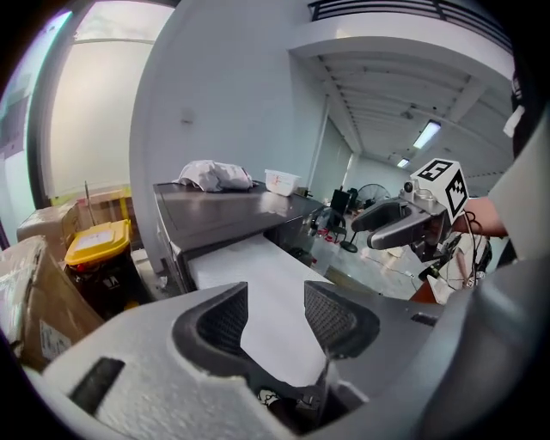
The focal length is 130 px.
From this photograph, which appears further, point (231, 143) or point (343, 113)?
point (343, 113)

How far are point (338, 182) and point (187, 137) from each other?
166.97 inches

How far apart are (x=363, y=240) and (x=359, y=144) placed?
10.326ft

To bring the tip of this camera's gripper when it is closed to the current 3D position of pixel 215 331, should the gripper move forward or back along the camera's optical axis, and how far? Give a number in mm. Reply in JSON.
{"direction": "back", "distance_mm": 57}

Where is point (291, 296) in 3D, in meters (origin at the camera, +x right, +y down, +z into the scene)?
(0.027, 0.119, 0.181)

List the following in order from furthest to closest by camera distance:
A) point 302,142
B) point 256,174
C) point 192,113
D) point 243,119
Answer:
point 302,142
point 256,174
point 243,119
point 192,113

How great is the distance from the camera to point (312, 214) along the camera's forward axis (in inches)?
17.94

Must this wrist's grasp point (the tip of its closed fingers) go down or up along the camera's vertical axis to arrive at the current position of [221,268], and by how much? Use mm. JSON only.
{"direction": "down", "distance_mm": 28}

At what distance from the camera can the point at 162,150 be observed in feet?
2.056

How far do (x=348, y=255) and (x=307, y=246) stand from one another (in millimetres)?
2087

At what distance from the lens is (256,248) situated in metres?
0.266

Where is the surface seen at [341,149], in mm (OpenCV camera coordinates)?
(1940, -2013, 3225)

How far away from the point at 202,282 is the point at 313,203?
51.1 centimetres

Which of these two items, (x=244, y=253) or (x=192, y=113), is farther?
(x=192, y=113)

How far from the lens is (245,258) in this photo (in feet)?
0.763

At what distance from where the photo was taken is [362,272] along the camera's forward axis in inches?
68.04

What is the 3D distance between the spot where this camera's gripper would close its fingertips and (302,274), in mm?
138

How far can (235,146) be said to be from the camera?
3.320 ft

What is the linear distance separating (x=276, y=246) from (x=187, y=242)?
0.182 metres

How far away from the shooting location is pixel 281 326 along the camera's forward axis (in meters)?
0.134

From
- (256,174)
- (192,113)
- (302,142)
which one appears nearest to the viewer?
(192,113)

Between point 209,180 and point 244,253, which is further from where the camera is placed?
point 209,180

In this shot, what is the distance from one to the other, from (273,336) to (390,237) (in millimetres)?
195

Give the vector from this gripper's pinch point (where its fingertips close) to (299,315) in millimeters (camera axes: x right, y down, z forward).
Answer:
(27, 80, 42)

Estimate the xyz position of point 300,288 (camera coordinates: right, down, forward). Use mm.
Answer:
(43, 116, 198)

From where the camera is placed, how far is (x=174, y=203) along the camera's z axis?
0.287 meters

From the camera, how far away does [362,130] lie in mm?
2711
